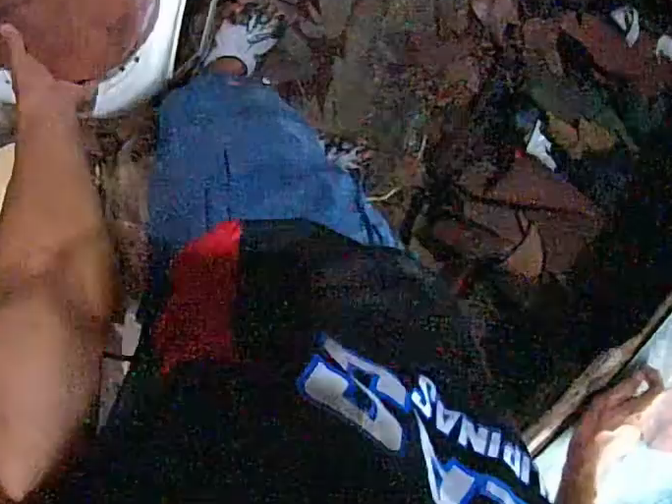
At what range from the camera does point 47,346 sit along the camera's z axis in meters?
0.256

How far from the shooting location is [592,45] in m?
1.082

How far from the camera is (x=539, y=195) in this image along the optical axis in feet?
3.507

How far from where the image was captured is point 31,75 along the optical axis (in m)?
0.509

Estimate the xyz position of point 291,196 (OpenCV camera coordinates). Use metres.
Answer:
(-0.040, -0.050, 0.545)

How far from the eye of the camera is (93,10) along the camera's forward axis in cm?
56.2

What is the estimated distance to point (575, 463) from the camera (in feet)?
1.942

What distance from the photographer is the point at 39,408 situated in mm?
220

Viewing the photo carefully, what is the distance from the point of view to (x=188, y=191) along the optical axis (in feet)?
1.930

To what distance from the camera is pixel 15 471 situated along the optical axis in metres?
0.189

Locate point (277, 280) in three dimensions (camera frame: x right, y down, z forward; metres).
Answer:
(-0.040, 0.019, 0.418)

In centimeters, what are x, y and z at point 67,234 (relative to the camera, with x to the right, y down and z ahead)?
(-17.3, -1.3, 36.6)
